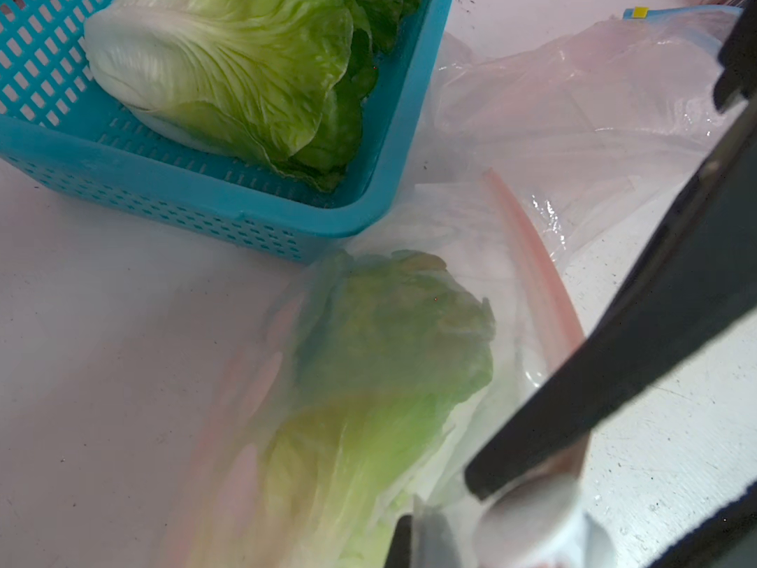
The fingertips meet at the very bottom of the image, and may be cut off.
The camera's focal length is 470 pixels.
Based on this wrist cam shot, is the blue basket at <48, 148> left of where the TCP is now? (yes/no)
yes
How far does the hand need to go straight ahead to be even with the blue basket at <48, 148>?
About 148 millimetres along the axis.
